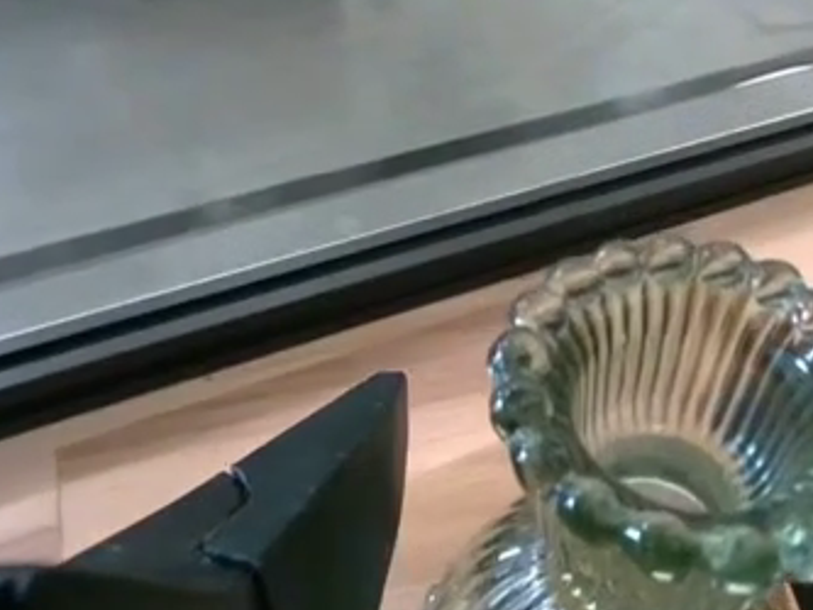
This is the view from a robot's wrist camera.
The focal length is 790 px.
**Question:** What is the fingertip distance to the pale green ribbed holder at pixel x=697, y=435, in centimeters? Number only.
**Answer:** 2.9

